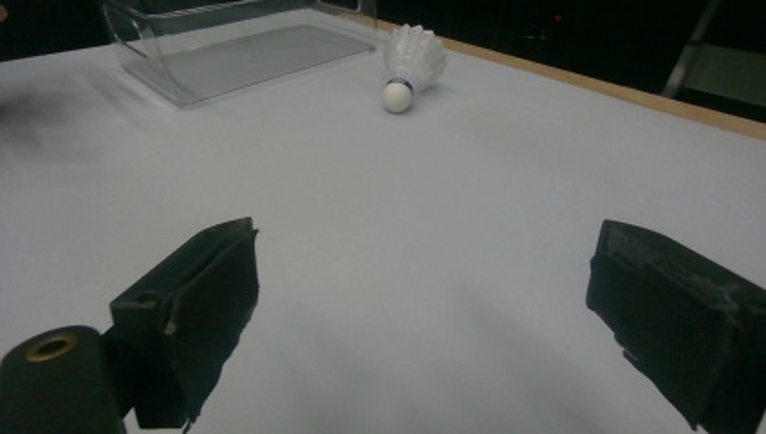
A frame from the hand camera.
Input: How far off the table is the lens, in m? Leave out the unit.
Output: 0.157
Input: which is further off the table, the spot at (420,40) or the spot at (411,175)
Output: spot at (420,40)
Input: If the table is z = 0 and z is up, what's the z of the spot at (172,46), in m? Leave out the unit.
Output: 0.054
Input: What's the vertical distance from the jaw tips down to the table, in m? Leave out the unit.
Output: 0.077
